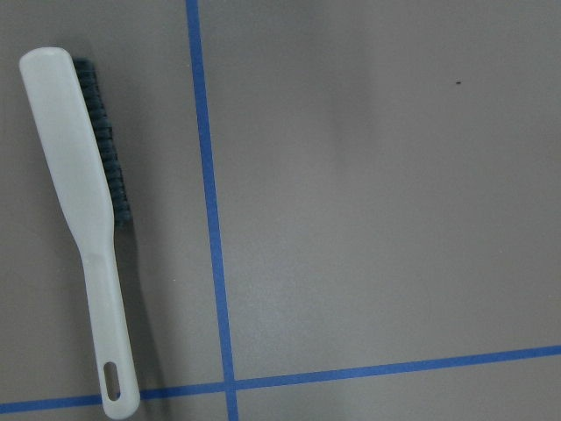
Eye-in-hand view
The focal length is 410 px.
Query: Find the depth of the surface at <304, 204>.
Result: 0.371 meters
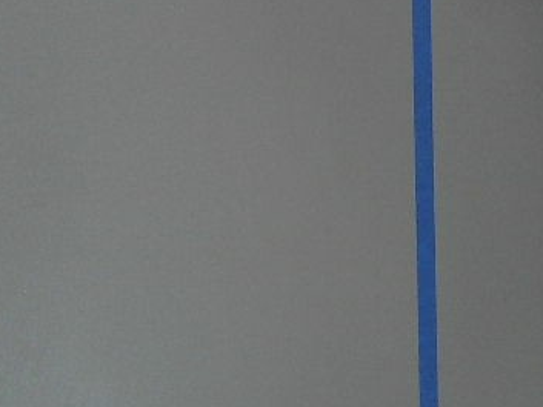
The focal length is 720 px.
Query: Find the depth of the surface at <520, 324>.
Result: 0.391 meters
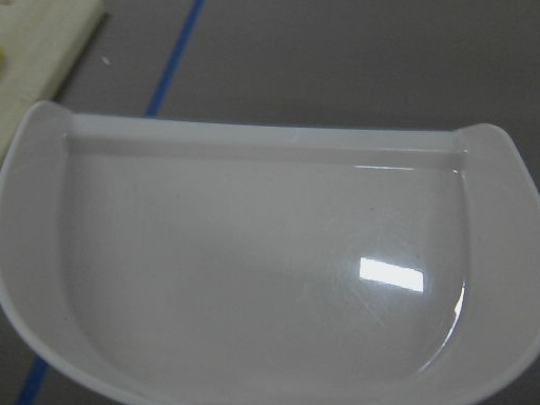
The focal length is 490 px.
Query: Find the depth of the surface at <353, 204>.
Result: 0.250 meters
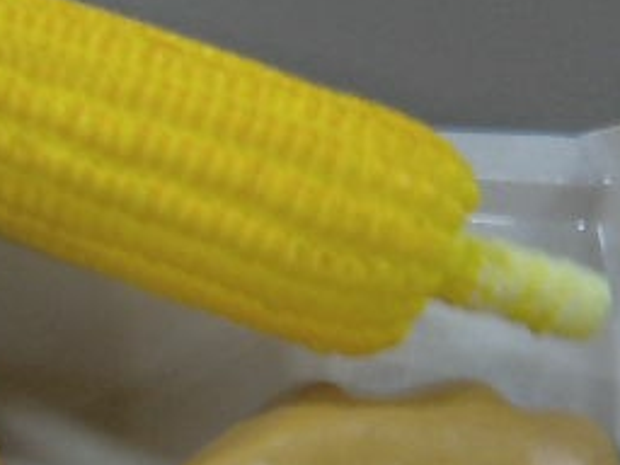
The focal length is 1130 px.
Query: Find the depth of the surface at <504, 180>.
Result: 0.277 meters
